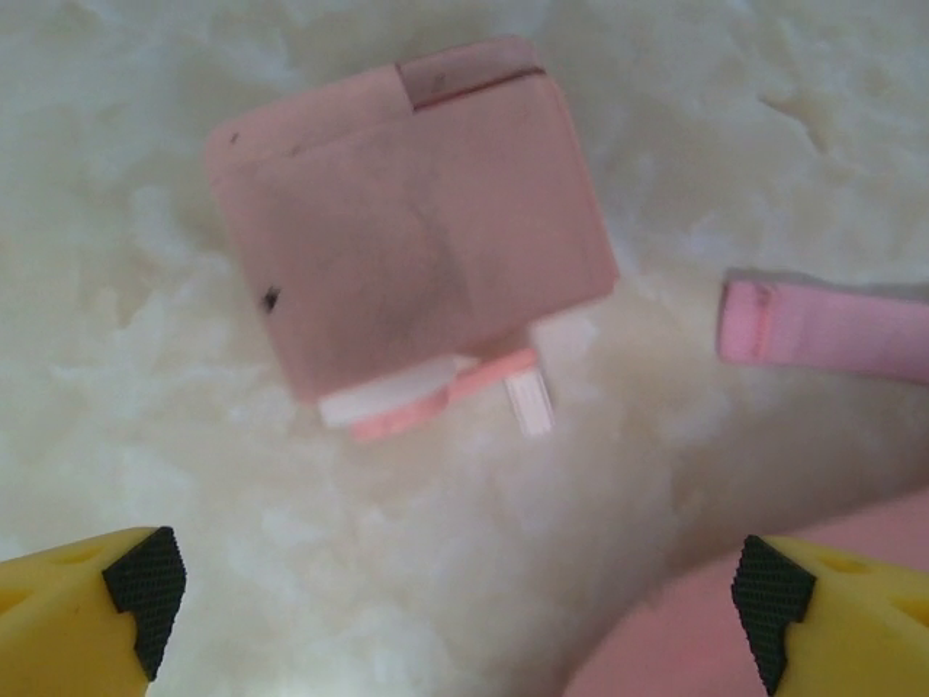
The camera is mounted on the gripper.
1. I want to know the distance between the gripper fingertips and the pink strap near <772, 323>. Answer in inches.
5.6 in.
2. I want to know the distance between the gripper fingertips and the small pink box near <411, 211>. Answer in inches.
2.7 in.
